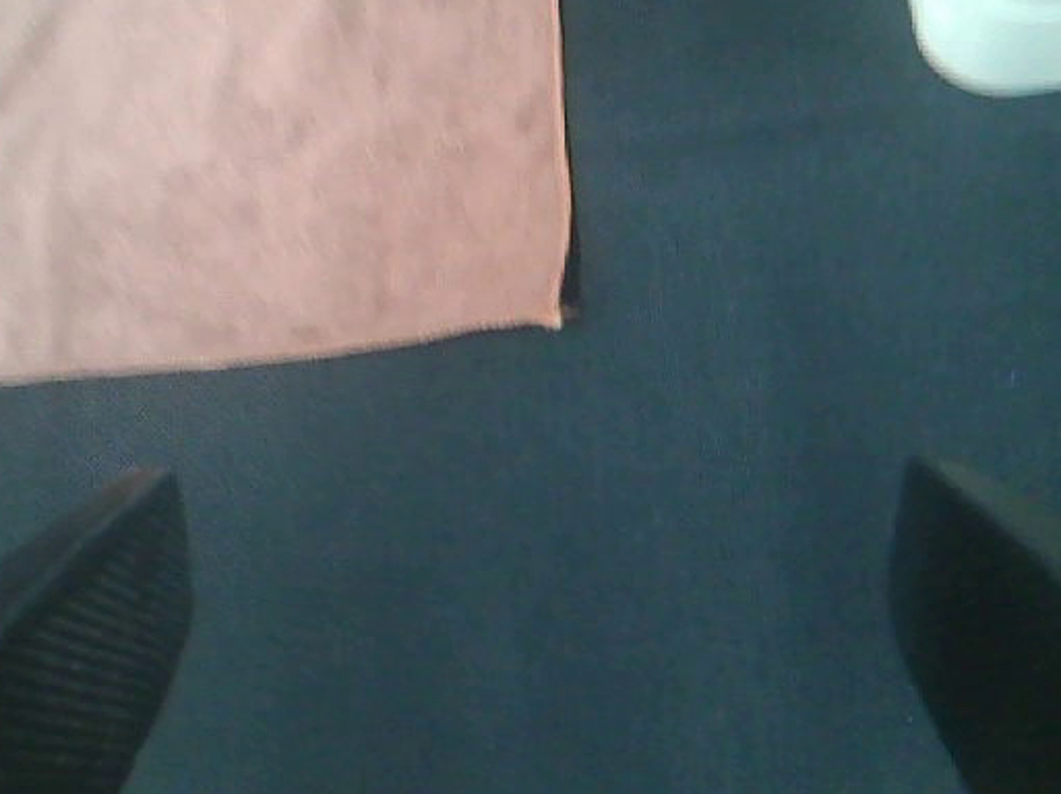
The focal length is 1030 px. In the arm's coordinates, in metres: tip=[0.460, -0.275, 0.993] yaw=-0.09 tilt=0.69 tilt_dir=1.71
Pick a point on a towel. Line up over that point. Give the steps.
Towel: pixel (222, 110)
Spot straight below the gripper: (646, 574)
Offset right in the picture ≈ -0.179 m
Offset up in the picture ≈ 0.196 m
Picture right, in the arm's axes = (cos(yaw), sin(yaw)) = (cos(-0.09), sin(-0.09)) = (0.996, -0.090)
Picture up, in the arm's axes = (-sin(yaw), cos(yaw)) = (0.090, 0.996)
Move = offset right × picture right + offset up × picture up = -0.179 × (0.996, -0.090) + 0.196 × (0.090, 0.996) = (-0.161, 0.211) m
New position = tip + move = (0.460, -0.275) + (-0.161, 0.211) = (0.299, -0.064) m
Length of the move = √((-0.161)² + 0.211²) = 0.265 m
Lined up before moving (within 0.02 m)? 0.265 ≥ 0.02, so no
